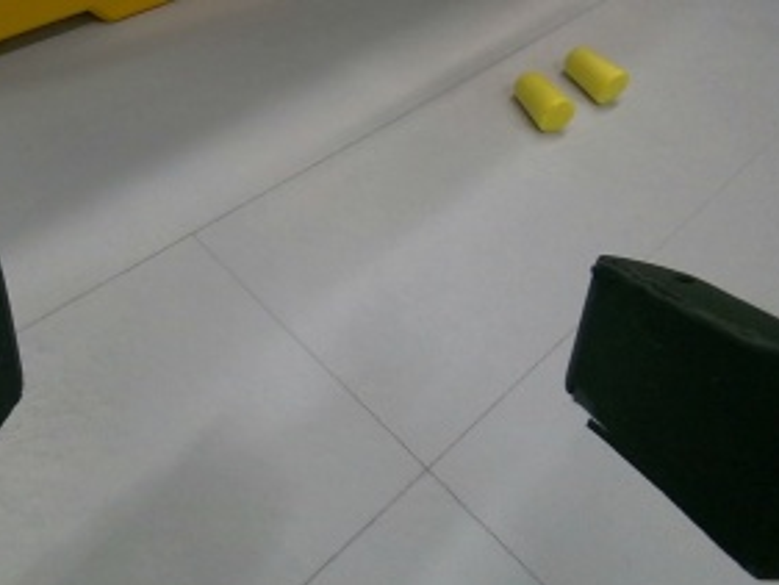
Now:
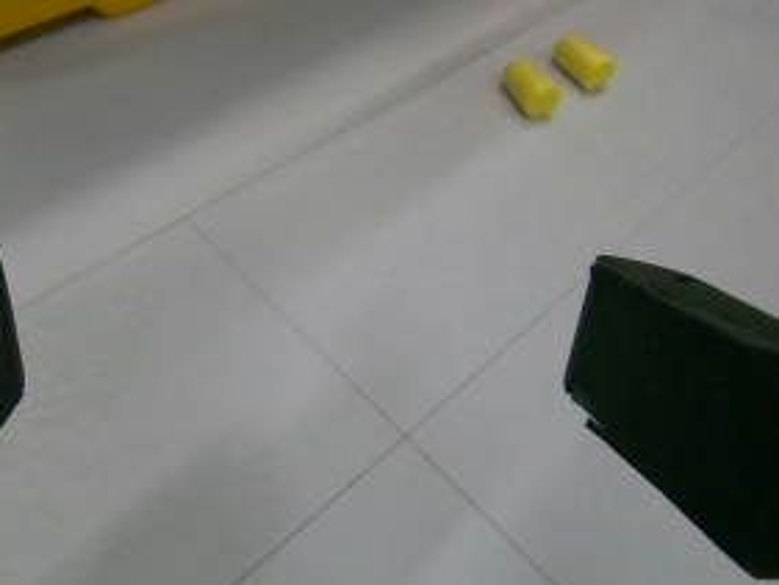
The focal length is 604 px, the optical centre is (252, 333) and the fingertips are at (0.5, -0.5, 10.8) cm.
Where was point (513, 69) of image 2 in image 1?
[525, 82]
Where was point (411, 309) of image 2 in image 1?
[427, 331]
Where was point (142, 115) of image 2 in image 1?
[145, 124]
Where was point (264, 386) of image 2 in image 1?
[275, 412]
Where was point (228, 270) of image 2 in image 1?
[238, 290]
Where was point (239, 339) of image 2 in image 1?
[250, 363]
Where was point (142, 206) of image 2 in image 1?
[146, 221]
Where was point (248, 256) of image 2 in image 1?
[258, 275]
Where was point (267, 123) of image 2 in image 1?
[275, 135]
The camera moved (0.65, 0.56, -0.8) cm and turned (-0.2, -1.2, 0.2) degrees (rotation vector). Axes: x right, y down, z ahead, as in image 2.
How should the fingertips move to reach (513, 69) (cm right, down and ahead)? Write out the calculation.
In image 1: (525, 82)
Lens distortion: small
Without the rotation = (525, 82) rotated by (0.2, 1.2, -0.2) degrees = (540, 76)
Shift in x = 540 - 513 = 27 px
Pixels from centre = 540 - 252 = 288 px
Depth = (focal length * move right - pixels from centre * move ahead) / shift = (604 * 0.65 - 288 * (-0.8)) / 27 = (392.6 - (-230.4)) / 27 = 623 / 27 = 23.1 cm
Right of the camera ≈ 10.1 cm
Down from the camera ≈ -10.2 cm
Offset = (right, down, depth) - fingertips = (10.1, -10.2, 23.1) - (0.5, -0.5, 10.8) = (9.6, -9.7, 12.3) cm
Would closing now pinch that exact spot? no
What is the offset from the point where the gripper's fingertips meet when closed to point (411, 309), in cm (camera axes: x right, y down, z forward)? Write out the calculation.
In image 1: (427, 331)
Lens distortion: small
Without the rotation = (427, 331) rotated by (0.2, 1.2, -0.2) degrees = (441, 328)
Shift in x = 441 - 411 = 30 px
Pixels from centre = 441 - 252 = 189 px
Depth = (focal length * move right - pixels from centre * move ahead) / shift = (604 * 0.65 - 189 * (-0.8)) / 30 = (392.6 - (-151.2)) / 30 = 543.8 / 30 = 18.1 cm
Right of the camera = (x - centre x) * depth / focal length = (411 - 252) * 18.1 / 604 = 4.8 cm
Down from the camera = (y - centre y) * depth / focal length = (309 - 333) * 18.1 / 604 = -0.7 cm
Offset = (right, down, depth) - fingertips = (4.8, -0.7, 18.1) - (0.5, -0.5, 10.8) = (4.3, -0.2, 7.3) cm
Would closing now pinch that exact spot? no
